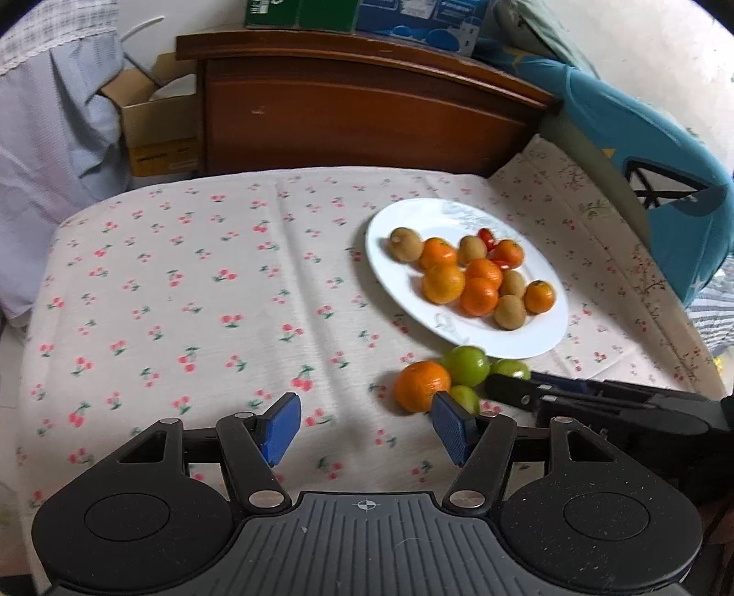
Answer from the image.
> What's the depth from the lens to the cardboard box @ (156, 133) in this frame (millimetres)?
386
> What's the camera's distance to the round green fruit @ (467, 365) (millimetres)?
209
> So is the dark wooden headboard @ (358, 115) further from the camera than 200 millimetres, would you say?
yep
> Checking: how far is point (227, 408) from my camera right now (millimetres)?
185
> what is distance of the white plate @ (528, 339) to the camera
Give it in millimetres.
258
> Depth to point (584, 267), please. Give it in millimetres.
361
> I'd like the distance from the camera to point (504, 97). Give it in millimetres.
358
